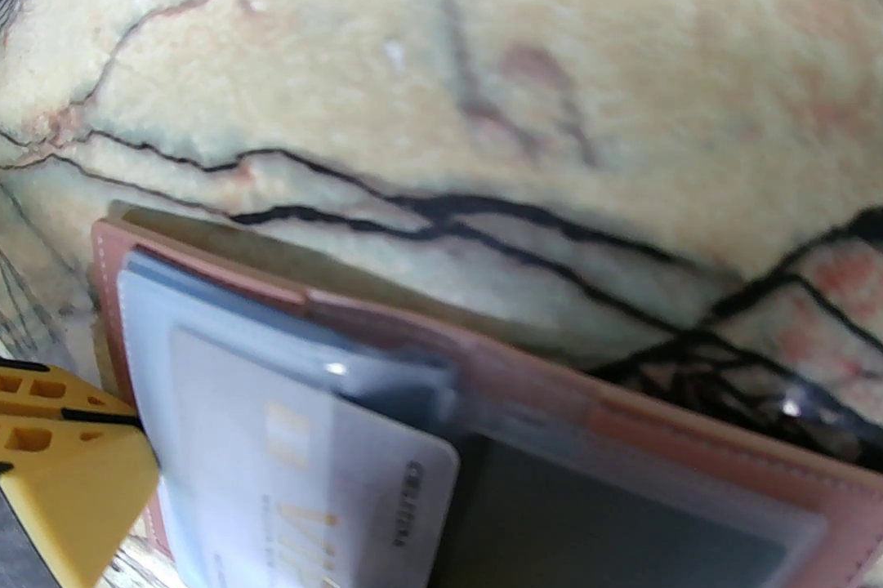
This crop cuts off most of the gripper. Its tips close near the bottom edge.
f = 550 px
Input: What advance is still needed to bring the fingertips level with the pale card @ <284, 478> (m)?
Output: 0.011 m
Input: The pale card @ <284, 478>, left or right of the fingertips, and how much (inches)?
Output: 0.8 in to the left
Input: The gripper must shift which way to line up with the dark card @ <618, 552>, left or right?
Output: right
